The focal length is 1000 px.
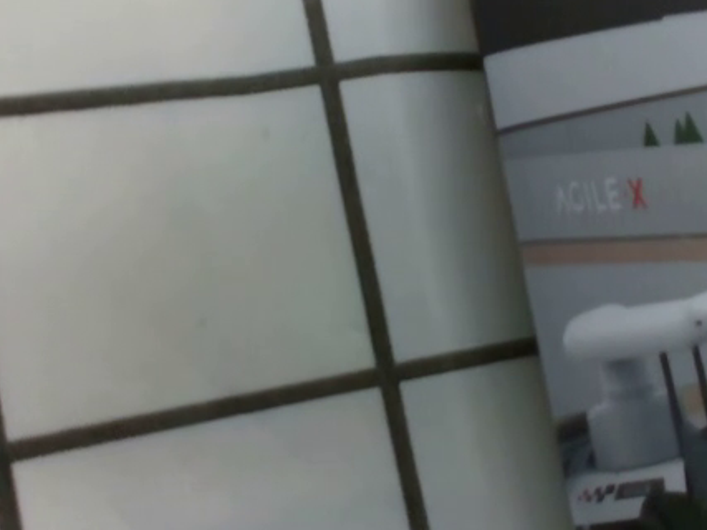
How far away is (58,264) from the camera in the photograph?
0.15 metres

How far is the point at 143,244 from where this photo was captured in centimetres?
15.5

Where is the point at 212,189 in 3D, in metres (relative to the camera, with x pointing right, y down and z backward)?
(-0.023, -0.012, -0.161)

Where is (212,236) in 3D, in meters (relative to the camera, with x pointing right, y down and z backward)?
(-0.022, -0.005, -0.160)

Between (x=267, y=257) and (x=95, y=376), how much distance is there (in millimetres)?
33

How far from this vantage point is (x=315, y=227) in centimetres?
16.7

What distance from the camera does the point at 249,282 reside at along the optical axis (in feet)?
0.53

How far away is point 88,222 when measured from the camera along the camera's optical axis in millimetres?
153

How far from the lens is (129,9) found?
0.529ft

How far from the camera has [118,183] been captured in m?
0.16

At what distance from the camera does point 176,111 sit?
16.2 cm
